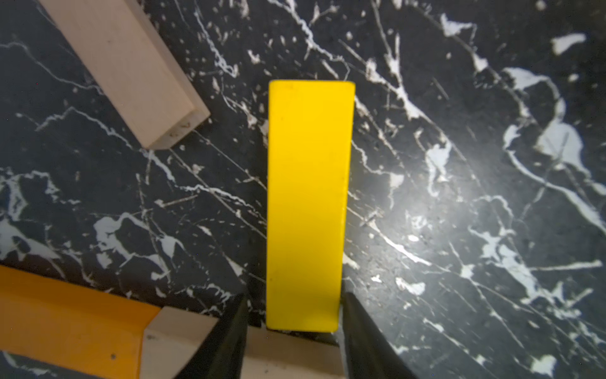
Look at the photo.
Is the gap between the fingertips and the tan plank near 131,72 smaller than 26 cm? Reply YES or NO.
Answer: YES
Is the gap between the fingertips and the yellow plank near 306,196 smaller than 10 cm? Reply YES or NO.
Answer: YES
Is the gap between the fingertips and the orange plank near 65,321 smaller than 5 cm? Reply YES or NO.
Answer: NO
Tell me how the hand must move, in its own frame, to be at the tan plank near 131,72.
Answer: 5.7 cm left, 8.7 cm up, 1.9 cm forward
